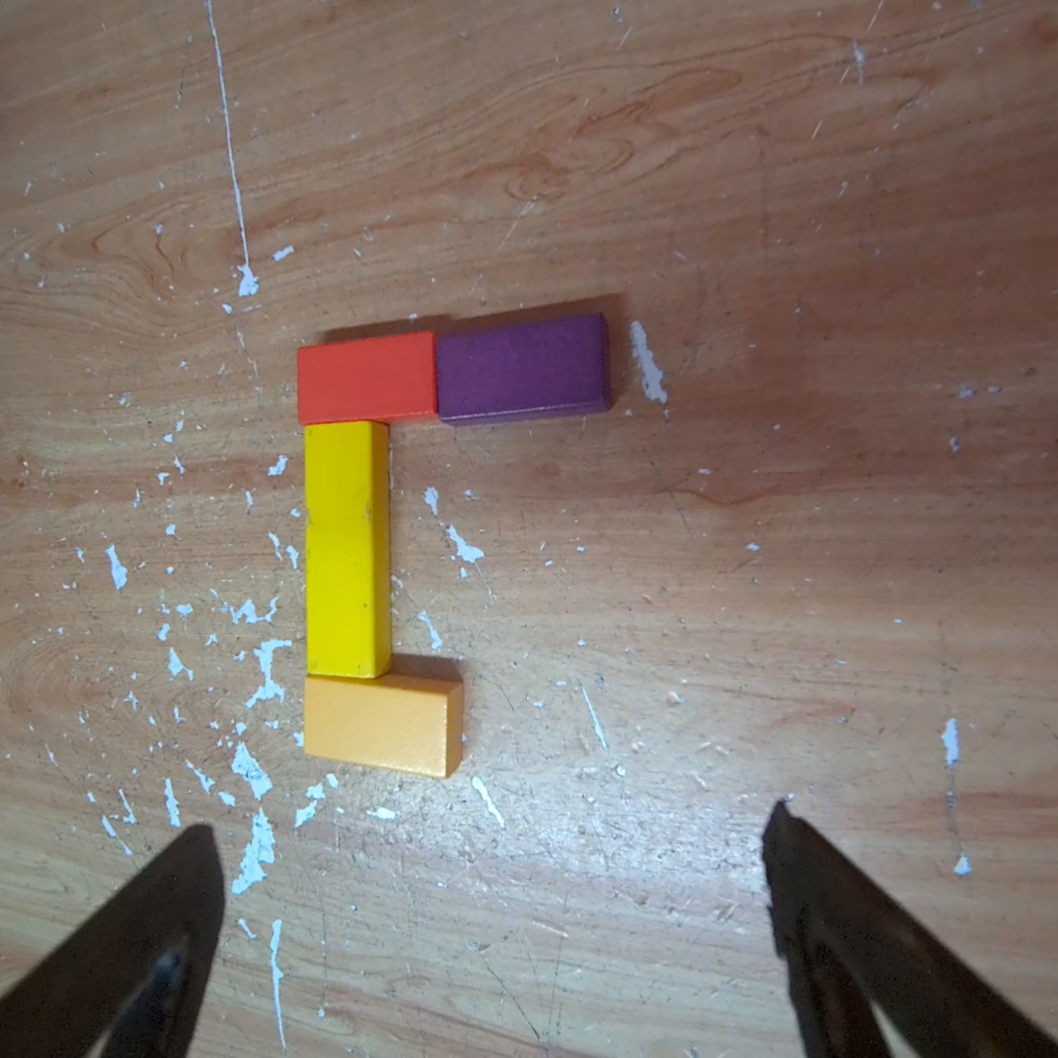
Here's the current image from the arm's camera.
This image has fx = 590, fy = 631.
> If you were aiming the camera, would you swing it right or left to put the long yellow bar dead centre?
left
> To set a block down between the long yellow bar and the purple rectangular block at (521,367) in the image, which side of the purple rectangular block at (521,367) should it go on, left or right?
left
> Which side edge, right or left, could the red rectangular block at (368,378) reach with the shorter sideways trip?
left
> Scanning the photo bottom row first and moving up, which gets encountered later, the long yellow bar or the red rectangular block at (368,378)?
the red rectangular block
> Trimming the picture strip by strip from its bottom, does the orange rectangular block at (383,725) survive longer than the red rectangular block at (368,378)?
no
